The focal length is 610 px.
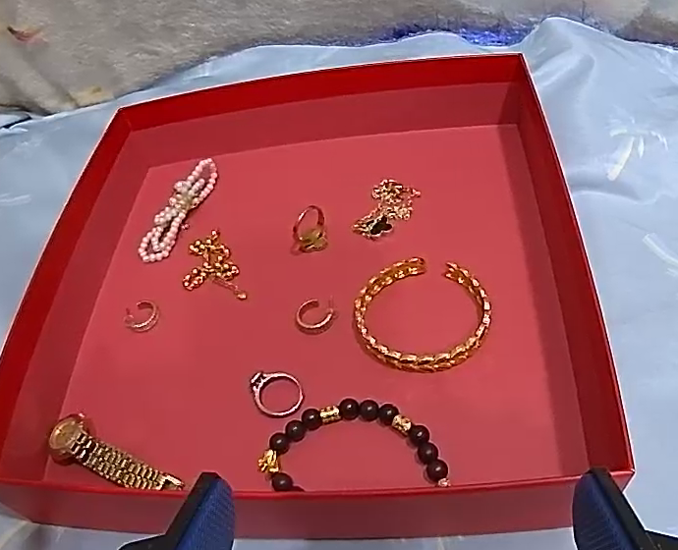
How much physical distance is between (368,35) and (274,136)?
0.140 meters

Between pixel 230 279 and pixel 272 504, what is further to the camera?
pixel 230 279

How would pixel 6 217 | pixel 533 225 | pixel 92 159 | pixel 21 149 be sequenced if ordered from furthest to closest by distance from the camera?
pixel 21 149, pixel 6 217, pixel 92 159, pixel 533 225

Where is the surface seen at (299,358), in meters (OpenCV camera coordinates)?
(-0.017, 0.036, 0.263)

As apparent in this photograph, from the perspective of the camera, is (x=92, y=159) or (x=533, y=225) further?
(x=92, y=159)

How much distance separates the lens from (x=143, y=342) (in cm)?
28.6

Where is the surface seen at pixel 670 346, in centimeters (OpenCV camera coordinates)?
(14.3, 2.9, 23.5)

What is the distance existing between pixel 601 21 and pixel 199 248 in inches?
12.61

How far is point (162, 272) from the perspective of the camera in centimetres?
31.4

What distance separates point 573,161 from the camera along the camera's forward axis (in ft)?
1.029

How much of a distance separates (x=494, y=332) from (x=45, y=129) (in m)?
0.422

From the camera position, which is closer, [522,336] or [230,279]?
[522,336]

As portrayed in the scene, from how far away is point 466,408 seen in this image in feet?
0.760

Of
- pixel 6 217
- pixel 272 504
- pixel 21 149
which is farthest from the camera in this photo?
pixel 21 149

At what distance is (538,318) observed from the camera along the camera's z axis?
9.96 inches

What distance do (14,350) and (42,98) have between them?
0.360 m

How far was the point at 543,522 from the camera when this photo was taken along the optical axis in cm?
18.7

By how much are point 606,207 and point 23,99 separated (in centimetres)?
51.0

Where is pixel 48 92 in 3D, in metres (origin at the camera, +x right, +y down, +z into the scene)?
(-0.271, -0.172, 0.503)

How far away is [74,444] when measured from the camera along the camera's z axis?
0.786 feet

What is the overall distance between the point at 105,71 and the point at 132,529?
0.402 meters

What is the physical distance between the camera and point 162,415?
0.255 metres

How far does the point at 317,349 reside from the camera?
0.868 ft
